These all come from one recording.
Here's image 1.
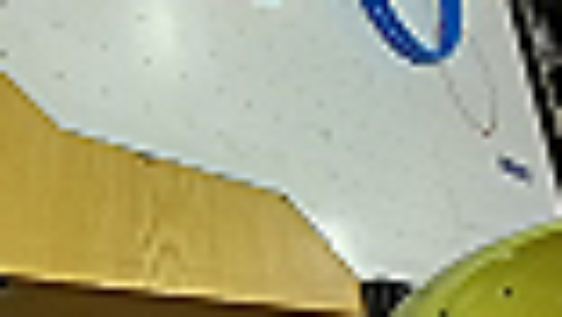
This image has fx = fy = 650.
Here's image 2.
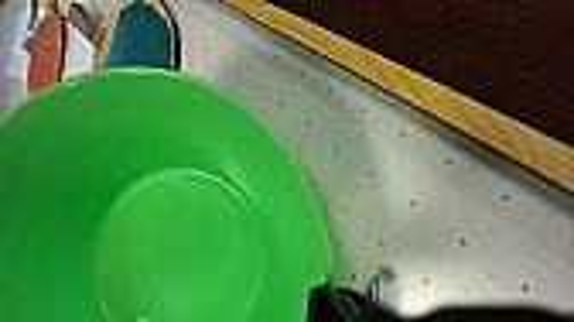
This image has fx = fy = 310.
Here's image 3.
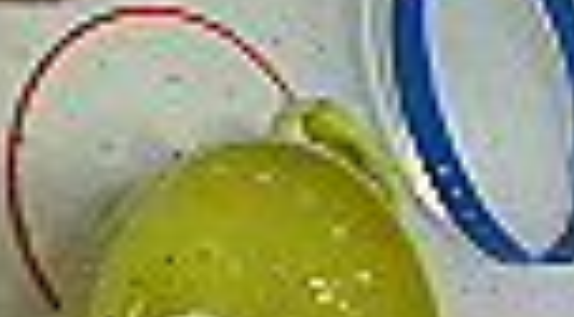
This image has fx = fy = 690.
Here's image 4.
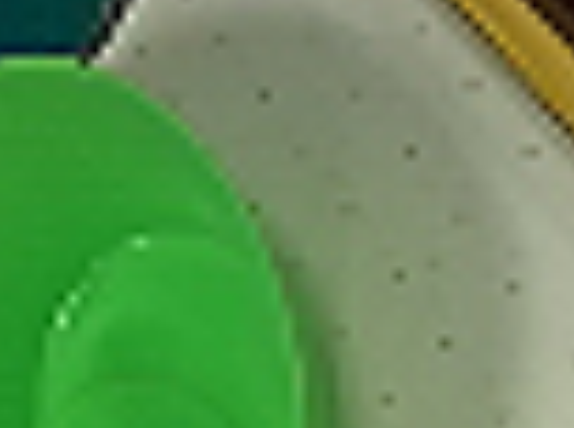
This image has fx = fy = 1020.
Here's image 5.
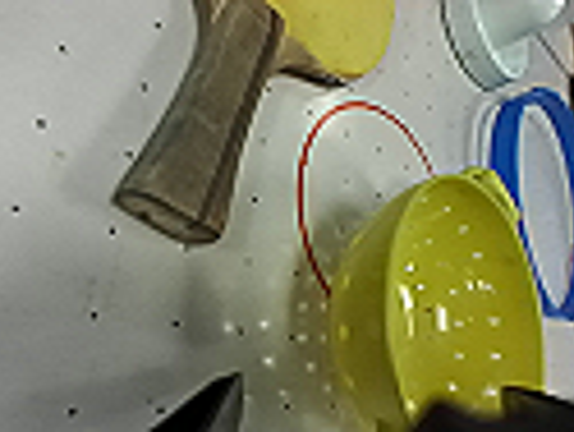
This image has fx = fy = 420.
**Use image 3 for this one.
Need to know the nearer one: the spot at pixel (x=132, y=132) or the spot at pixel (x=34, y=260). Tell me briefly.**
Pretty sure it's the spot at pixel (x=34, y=260).

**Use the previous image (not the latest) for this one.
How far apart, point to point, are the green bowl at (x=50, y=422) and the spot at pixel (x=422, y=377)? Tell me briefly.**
I'd say 151 mm.

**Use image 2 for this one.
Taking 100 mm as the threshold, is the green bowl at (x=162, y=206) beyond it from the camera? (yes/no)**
Yes

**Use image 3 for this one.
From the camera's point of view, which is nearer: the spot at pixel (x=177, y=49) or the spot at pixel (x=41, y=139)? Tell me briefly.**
The spot at pixel (x=41, y=139), it seems.

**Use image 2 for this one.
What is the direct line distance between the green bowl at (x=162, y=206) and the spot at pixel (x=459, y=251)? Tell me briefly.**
~163 mm

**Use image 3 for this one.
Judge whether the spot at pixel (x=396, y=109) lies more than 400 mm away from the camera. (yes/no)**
No

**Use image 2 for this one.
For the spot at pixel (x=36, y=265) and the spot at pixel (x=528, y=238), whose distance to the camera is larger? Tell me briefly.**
I'd go with the spot at pixel (x=36, y=265).

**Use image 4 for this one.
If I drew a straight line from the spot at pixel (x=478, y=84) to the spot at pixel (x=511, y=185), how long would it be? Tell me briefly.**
Straight line: 30 mm.

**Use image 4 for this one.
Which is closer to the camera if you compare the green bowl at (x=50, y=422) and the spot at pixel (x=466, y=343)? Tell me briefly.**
The spot at pixel (x=466, y=343) is closer.

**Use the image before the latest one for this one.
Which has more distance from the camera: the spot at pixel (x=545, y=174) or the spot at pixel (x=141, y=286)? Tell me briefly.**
The spot at pixel (x=141, y=286) is more distant.

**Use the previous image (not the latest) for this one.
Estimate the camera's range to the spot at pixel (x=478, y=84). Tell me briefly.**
The camera is 281 mm from the spot at pixel (x=478, y=84).

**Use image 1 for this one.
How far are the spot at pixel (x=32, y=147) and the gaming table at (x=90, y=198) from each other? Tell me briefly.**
The distance is about 25 mm.

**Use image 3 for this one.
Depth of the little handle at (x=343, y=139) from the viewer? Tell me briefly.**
Roughly 206 mm.

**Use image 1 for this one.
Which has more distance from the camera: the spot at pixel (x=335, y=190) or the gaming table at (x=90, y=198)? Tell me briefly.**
The spot at pixel (x=335, y=190) is the more distant one.

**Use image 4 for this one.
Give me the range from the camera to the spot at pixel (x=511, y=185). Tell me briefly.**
272 mm.

